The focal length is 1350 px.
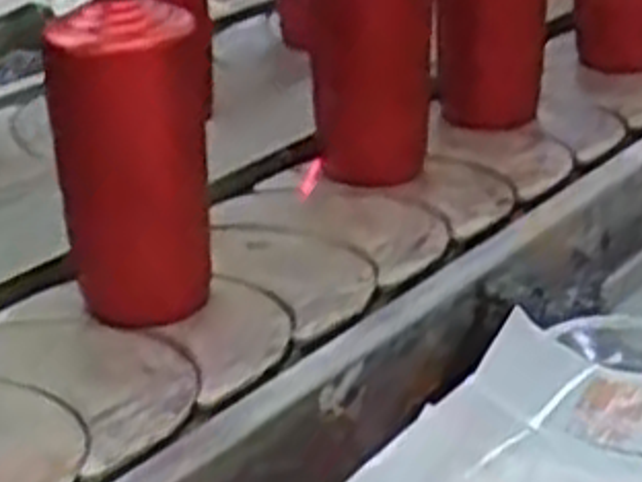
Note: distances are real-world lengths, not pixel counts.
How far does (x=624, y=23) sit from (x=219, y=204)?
429 mm

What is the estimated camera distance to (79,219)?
29.55 inches

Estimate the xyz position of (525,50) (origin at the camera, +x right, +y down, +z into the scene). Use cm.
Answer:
(14.9, -13.9, 98.8)

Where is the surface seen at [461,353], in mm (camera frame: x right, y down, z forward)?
(79, 63, 758)

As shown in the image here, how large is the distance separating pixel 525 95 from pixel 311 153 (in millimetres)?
189

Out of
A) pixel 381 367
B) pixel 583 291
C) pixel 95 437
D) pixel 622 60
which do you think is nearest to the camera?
pixel 95 437

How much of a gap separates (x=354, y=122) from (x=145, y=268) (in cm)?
22.5

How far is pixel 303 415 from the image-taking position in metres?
0.67

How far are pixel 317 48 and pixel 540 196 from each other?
0.580ft

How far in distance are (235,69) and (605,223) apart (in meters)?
0.44

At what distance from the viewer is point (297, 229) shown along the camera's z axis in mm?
875

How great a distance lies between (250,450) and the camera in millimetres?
649

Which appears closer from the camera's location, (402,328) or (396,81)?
(402,328)

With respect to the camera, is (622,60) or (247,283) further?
(622,60)

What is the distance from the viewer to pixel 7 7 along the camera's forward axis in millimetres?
1491

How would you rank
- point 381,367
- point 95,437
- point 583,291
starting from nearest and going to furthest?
point 95,437
point 381,367
point 583,291

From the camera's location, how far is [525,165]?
942mm

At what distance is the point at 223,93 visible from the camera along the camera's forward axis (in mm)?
1167

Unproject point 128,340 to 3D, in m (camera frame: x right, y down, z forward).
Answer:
(-0.107, 0.055, 0.753)

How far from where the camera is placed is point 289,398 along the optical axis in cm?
65.8

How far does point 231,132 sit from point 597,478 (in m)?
0.57

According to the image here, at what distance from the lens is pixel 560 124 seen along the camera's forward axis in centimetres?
102.5

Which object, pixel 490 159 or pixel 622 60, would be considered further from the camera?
pixel 622 60
